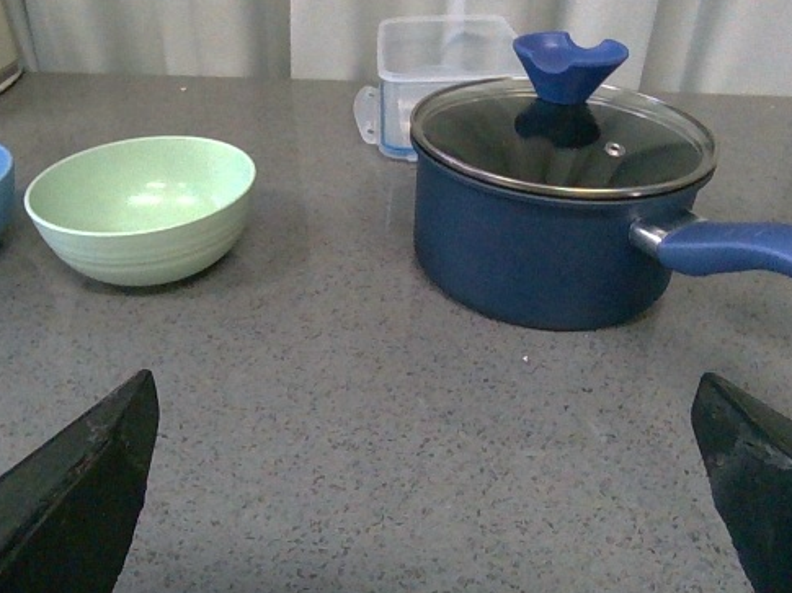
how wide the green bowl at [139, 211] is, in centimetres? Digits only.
12.2

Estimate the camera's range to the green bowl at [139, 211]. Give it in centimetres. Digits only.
43.3

